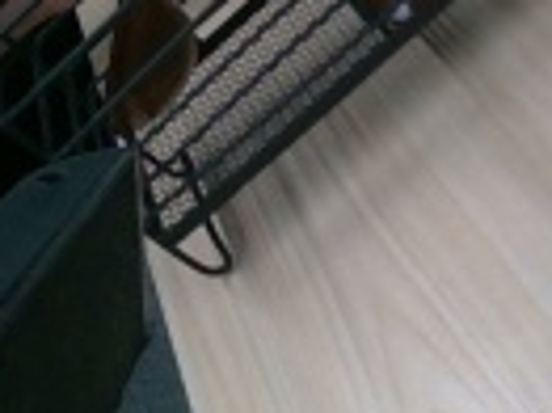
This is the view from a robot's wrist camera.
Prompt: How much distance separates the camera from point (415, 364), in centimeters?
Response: 24.7cm

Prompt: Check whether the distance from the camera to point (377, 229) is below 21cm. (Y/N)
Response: N

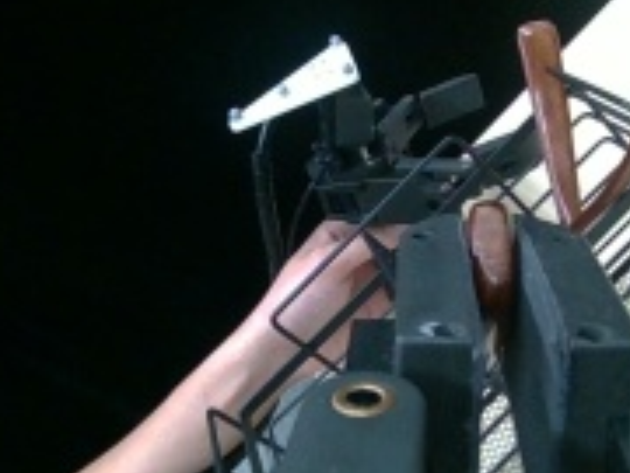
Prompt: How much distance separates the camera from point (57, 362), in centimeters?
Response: 128.4cm

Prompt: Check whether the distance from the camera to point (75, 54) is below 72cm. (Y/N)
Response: N

